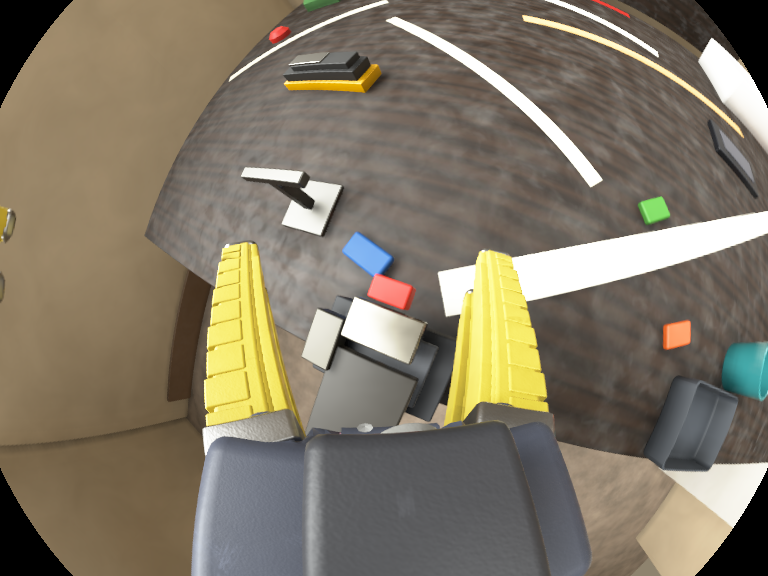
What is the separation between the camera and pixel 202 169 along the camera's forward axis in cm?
42.1

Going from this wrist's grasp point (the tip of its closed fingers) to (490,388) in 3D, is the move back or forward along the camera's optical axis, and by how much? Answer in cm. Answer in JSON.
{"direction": "back", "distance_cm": 8.0}

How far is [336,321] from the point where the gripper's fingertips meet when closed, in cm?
8.4

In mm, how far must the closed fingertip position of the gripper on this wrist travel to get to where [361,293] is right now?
133

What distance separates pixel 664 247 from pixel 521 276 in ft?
0.723

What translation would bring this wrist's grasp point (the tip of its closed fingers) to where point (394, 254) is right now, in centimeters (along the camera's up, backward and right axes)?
(2.8, -12.7, 2.0)

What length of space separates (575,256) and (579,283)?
2.9 cm

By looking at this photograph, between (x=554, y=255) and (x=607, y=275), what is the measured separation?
0.071m

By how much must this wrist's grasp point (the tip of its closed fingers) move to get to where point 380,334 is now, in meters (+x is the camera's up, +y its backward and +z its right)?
(-0.044, -0.048, 0.006)

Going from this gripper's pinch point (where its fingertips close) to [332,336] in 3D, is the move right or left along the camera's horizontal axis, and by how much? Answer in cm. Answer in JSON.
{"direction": "left", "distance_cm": 3.6}

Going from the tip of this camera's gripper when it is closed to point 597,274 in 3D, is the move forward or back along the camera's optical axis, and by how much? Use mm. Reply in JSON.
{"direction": "forward", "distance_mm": 59}

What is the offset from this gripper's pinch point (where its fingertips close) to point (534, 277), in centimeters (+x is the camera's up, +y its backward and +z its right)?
(0.2, -8.0, 16.0)

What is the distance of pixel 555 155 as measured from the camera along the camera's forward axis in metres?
0.232

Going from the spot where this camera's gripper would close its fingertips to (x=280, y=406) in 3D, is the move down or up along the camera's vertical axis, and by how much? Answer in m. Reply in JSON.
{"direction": "down", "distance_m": 0.039}

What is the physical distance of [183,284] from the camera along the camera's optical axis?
1.194 m

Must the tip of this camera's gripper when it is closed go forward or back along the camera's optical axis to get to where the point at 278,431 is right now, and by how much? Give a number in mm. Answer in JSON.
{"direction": "back", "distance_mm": 97}

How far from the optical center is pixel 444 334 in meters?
0.240

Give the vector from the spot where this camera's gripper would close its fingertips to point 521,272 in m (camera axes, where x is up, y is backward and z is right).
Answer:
(0.007, -0.084, 0.146)

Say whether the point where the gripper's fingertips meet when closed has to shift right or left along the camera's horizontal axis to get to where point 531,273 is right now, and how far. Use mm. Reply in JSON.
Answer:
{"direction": "right", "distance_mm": 157}

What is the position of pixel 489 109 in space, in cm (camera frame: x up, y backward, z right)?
(23.7, -26.2, 14.0)
